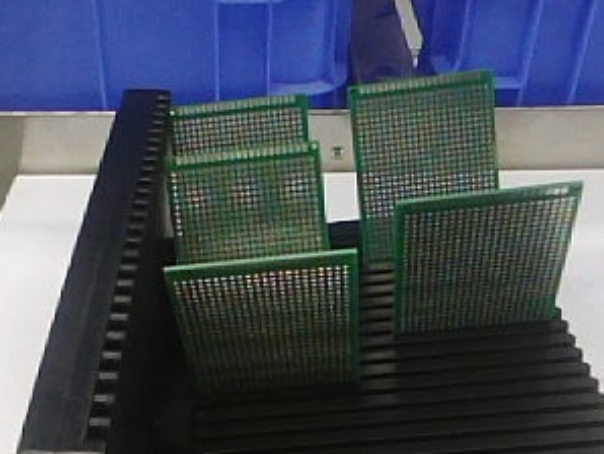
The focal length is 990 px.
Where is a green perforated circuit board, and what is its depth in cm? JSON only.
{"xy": [483, 256], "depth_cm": 35.5}
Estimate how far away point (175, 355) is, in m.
0.362
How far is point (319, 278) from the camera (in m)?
0.318
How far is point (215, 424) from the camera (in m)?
0.349
